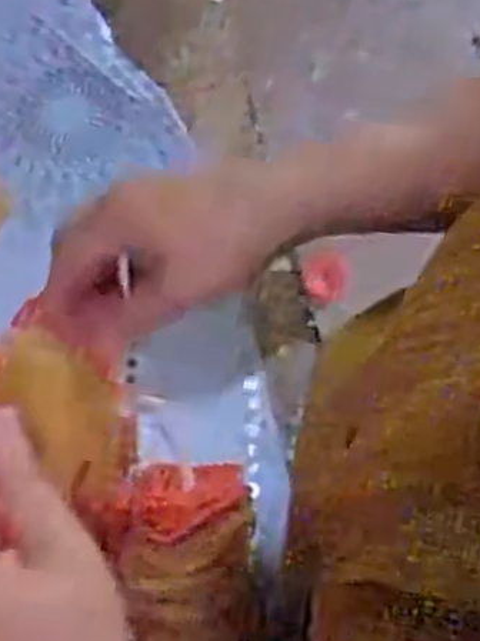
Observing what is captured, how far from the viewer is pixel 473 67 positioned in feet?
4.96

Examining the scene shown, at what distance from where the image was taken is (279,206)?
467 millimetres

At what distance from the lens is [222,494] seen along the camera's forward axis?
56.0 cm

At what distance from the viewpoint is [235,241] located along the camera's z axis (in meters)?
0.47

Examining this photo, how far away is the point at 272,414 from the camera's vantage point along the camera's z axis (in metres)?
0.60

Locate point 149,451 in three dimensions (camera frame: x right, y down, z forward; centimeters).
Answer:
(-5.1, 7.3, 58.2)

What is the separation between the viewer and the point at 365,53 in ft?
4.88

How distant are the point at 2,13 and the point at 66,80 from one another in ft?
0.23

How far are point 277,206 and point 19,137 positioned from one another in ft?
0.77

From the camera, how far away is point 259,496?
1.931ft

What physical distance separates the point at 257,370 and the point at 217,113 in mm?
171

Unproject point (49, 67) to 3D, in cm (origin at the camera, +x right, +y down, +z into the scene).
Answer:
(-12.3, -16.3, 64.5)

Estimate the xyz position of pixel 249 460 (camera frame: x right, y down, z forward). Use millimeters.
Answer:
(5, 79, 594)

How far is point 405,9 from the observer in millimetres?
1494

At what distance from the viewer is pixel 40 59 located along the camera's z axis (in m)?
0.65

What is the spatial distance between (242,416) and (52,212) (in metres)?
0.17
